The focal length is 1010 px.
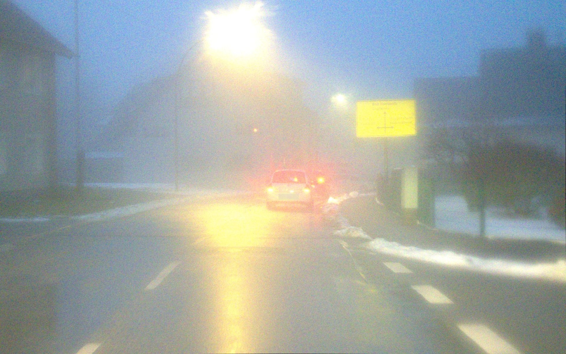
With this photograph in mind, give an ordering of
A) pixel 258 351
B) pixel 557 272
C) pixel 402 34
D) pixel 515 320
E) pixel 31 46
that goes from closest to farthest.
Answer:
pixel 258 351, pixel 515 320, pixel 557 272, pixel 31 46, pixel 402 34

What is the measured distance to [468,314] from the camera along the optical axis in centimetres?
984

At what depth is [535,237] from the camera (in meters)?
17.9

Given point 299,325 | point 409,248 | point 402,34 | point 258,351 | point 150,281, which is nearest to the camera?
point 258,351

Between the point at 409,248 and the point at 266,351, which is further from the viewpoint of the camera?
the point at 409,248

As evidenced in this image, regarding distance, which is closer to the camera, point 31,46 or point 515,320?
point 515,320

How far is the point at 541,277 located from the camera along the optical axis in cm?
1327

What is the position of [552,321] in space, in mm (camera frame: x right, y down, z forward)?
(2562, 1387, 9547)

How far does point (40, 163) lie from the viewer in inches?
1421

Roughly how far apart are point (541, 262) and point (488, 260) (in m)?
1.08

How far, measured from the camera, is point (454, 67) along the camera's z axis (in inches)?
1811

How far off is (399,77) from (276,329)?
38641 mm

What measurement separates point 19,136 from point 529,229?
66.3 ft

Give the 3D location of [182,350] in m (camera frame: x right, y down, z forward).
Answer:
(-0.78, 1.39, 7.98)

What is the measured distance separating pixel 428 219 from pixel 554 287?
12117mm

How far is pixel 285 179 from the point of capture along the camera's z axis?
113 feet

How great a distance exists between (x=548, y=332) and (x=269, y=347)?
2.54m

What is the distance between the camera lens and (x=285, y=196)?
1357 inches

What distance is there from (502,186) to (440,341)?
15.6 meters

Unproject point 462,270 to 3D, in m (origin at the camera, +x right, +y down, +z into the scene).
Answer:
(2.46, 1.30, 13.71)

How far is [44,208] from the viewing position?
87.2 ft

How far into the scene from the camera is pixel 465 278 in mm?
12812

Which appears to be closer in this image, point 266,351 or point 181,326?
point 266,351
